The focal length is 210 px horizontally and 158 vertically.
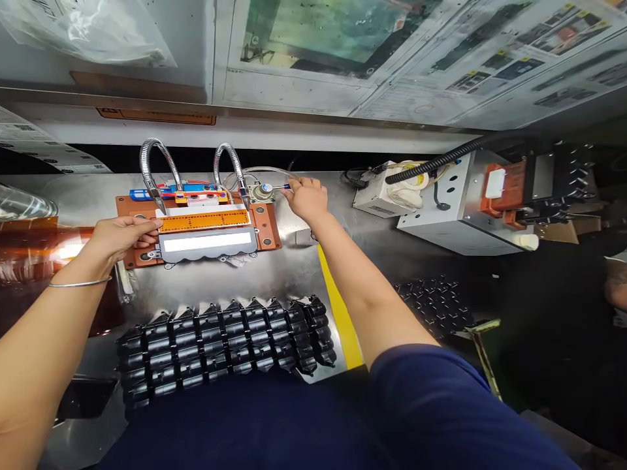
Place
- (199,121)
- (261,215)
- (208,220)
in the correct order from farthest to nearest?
(261,215)
(208,220)
(199,121)

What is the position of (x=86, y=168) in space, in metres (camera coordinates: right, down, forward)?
(-0.507, -0.200, 0.359)

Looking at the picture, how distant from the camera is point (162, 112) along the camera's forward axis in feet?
0.772

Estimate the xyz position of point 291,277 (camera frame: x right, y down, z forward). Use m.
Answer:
(-0.060, 0.147, 0.539)

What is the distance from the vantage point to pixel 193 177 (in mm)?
458

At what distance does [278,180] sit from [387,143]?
30.2 cm

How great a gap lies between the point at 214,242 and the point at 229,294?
22.2 cm

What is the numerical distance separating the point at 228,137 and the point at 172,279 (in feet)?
1.341

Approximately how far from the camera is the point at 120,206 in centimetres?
34.5

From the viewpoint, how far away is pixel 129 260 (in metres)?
0.344

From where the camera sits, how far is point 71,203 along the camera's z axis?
1.079ft

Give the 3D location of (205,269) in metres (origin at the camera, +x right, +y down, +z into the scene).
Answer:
(-0.274, 0.119, 0.482)

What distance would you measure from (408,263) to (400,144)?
492mm

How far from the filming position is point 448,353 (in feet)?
0.811

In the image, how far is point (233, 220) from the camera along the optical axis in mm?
378

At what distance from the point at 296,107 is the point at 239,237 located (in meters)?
0.280

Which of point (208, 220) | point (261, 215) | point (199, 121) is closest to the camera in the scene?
point (199, 121)

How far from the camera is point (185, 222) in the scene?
33.3 centimetres

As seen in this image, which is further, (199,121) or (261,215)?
(261,215)

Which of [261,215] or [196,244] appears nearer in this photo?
[196,244]

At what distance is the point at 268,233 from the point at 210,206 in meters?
0.139

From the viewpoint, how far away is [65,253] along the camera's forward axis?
27.2cm
